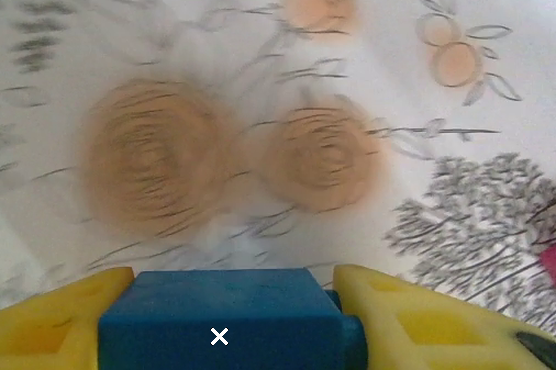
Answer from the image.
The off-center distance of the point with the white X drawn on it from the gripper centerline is 0.3 centimetres to the left.
